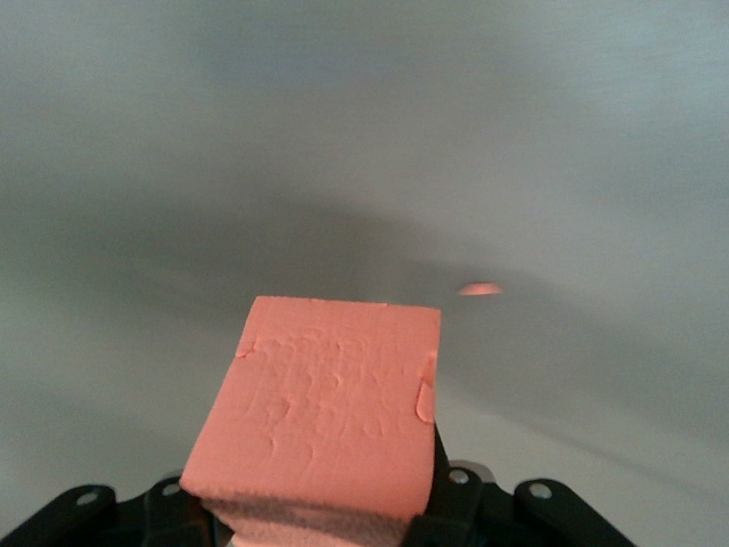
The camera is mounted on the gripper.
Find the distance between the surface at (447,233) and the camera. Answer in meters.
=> 0.208 m
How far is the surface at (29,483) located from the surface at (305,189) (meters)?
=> 0.459 m
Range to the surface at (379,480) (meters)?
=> 0.104 m
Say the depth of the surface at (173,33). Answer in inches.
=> 7.6 in
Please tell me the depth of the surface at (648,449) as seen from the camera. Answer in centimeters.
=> 24.3 cm
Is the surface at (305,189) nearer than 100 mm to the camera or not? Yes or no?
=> no
